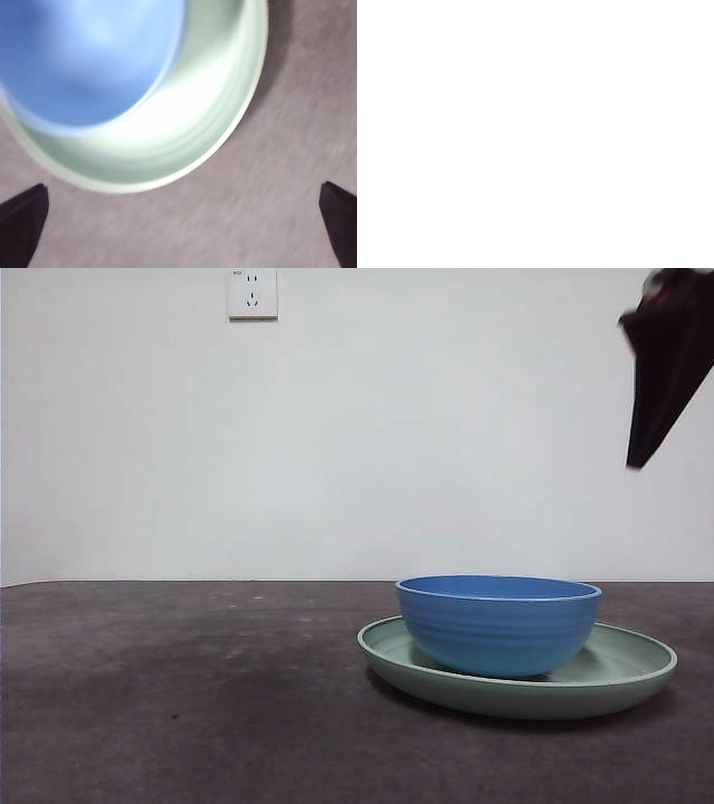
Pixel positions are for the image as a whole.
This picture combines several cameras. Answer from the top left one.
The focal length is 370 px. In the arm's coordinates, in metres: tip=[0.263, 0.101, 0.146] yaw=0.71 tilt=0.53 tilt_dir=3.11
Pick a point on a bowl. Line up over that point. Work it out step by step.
Bowl: pixel (79, 17)
Going straight down, the gripper lands at: (260, 150)
Gap right in the picture ~ -0.129 m
Gap up in the picture ~ 0.089 m
Picture right, in the arm's axes = (cos(yaw), sin(yaw)) = (cos(0.71), sin(0.71)) = (0.758, 0.652)
Picture up, in the arm's axes = (-sin(yaw), cos(yaw)) = (-0.652, 0.758)
Move = gap right * picture right + gap up * picture up = -0.129 * (0.758, 0.652) + 0.089 * (-0.652, 0.758) = (-0.156, -0.017) m
New position = tip + move = (0.263, 0.101) + (-0.156, -0.017) = (0.107, 0.084) m
Length of the move = sqrt((-0.156)**2 + (-0.017)**2) = 0.157 m
Lined up before moving (within 0.02 m)? 0.157 >= 0.02, so no
